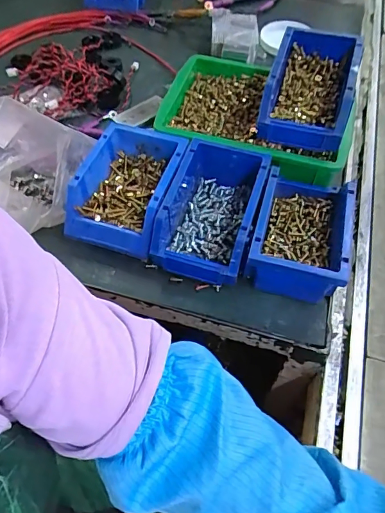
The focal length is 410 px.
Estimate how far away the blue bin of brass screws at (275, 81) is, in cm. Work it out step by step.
Opposite edges: (319, 31), (298, 148)
Actual span ~ 15.2 cm
Span in the image = sqrt((319 - 298)**2 + (148 - 31)**2) = 119 px
Depth = focal length * actual span / span in the image = 410 * 15.2 / 119 = 52.4 cm
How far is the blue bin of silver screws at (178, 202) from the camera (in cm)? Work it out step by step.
Opposite edges: (226, 146), (187, 277)
Actual span ~ 16.7 cm
Span in the image = sqrt((226 - 187)**2 + (277 - 146)**2) = 137 px
Depth = focal length * actual span / span in the image = 410 * 16.7 / 137 = 50.0 cm
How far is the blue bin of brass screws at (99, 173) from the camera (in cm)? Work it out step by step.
Opposite edges: (140, 127), (98, 246)
Actual span ~ 15.6 cm
Span in the image = sqrt((140 - 98)**2 + (246 - 127)**2) = 126 px
Depth = focal length * actual span / span in the image = 410 * 15.6 / 126 = 50.8 cm
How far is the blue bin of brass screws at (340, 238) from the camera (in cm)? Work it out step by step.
Opposite edges: (311, 185), (293, 298)
Actual span ~ 13.6 cm
Span in the image = sqrt((311 - 293)**2 + (298 - 185)**2) = 114 px
Depth = focal length * actual span / span in the image = 410 * 13.6 / 114 = 48.9 cm
